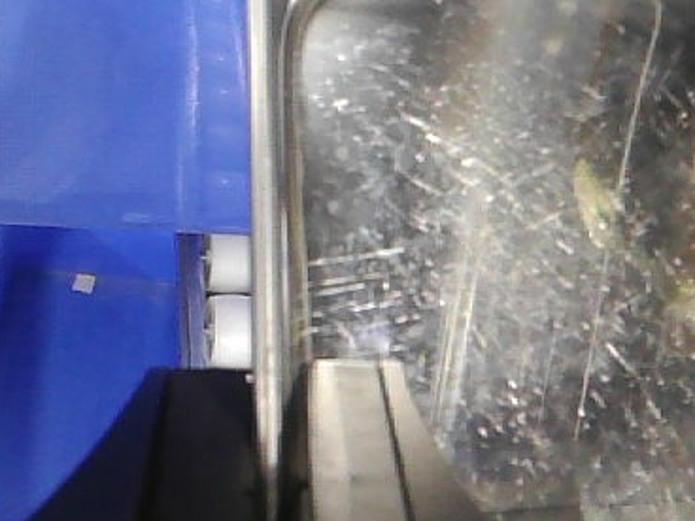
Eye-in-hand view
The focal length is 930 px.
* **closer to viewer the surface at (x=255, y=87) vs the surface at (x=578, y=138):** surface at (x=255, y=87)
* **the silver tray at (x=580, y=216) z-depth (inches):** 6.6
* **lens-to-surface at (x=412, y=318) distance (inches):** 5.9
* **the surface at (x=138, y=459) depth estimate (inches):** 3.5
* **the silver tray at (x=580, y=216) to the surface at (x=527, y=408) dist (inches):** 1.4
